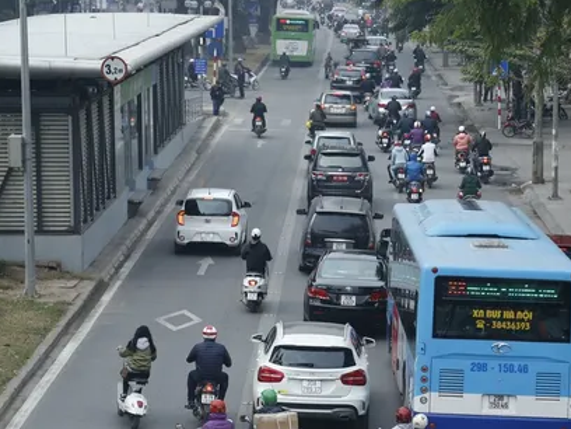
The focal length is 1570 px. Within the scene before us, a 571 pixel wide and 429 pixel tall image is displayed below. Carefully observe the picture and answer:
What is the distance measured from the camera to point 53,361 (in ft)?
84.8

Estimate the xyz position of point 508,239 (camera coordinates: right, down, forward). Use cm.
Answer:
(310, 34, 2177)

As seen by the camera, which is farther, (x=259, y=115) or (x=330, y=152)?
(x=259, y=115)

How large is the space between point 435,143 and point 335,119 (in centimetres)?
797

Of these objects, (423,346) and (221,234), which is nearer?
(423,346)

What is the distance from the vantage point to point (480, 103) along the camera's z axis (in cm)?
7168

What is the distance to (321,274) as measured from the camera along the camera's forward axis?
1093 inches

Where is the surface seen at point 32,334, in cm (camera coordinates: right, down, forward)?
(-432, 205, 2706)

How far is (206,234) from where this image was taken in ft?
117

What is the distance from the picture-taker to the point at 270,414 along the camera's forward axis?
1792cm

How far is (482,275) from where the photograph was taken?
1971cm

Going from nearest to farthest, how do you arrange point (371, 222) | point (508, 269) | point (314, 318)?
point (508, 269) → point (314, 318) → point (371, 222)

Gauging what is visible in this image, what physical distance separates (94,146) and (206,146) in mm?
21262

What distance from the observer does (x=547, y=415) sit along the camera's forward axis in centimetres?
1976

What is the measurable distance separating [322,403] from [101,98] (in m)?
17.4

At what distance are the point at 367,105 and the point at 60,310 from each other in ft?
136

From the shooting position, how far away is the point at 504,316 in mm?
19723

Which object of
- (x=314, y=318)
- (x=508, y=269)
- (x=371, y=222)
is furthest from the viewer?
(x=371, y=222)

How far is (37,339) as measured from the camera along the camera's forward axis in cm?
2669

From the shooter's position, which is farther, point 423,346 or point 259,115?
point 259,115

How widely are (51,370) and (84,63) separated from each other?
830 centimetres

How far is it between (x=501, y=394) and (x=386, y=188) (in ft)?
92.4

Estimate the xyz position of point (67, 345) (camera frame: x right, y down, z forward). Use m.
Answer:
(-3.73, 2.24, 27.05)
